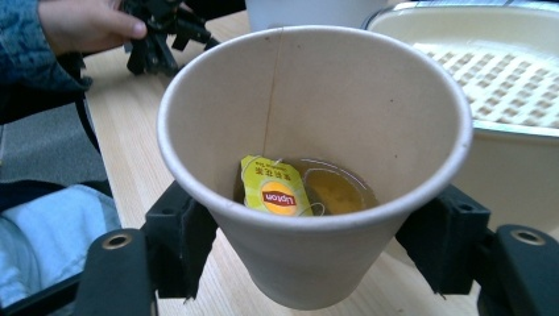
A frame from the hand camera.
Q: Locate the tan paper cup and estimate the distance from the camera (cm).
A: (315, 163), 14 centimeters
Q: Give the depth of point (330, 146) relative to the camera. Roughly is fine.
A: Maybe 13 centimeters.
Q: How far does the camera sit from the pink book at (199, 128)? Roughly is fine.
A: I don't see any pink book in this image.
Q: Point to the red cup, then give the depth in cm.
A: I don't see a red cup.
Q: Could you check which is nearer to the camera, point (241, 294) or point (280, 99)?
A: Point (280, 99) is in front.
